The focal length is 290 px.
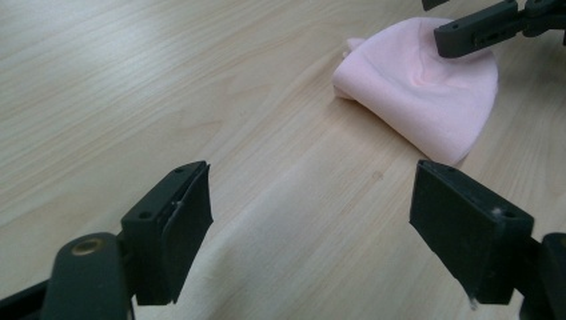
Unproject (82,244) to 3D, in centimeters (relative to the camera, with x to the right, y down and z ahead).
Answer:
(-4.4, 1.9, 6.3)

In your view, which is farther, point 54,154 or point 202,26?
point 202,26

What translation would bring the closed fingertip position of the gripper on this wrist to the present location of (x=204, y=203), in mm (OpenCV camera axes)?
(-35, 8, -19)

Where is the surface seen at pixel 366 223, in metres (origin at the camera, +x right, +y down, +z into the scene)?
(0.043, 0.032, 0.145)

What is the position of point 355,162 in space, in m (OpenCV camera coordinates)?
(0.042, 0.001, 0.163)

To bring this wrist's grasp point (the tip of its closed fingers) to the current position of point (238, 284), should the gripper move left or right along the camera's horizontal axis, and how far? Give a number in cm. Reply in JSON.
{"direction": "left", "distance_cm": 3.0}

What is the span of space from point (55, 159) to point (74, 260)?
11.8cm

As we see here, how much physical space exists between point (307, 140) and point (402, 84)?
0.070m

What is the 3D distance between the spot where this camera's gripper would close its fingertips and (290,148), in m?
0.053

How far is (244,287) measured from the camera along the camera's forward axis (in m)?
0.126

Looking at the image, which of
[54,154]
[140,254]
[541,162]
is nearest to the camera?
[140,254]

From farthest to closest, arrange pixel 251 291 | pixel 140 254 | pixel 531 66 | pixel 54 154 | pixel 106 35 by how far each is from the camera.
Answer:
pixel 531 66
pixel 106 35
pixel 54 154
pixel 251 291
pixel 140 254

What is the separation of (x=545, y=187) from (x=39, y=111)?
29.2 centimetres

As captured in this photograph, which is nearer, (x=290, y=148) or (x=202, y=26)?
(x=290, y=148)

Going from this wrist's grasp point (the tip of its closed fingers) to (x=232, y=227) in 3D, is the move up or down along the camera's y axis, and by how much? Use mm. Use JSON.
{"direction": "down", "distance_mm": 26}

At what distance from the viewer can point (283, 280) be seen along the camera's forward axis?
128mm

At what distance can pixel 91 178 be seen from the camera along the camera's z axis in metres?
0.145

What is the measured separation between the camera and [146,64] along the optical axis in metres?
0.187

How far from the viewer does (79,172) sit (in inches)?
5.72

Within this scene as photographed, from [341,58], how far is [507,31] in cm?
9.9

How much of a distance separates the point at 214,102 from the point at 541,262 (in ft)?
0.526

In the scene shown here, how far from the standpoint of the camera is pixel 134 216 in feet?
0.216

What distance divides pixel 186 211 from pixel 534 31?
22.1 cm

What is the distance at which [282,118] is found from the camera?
0.571 ft

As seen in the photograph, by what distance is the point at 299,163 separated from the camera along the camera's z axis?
15.9 centimetres

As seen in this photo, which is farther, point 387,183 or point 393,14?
point 393,14

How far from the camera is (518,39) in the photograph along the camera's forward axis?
9.31 inches
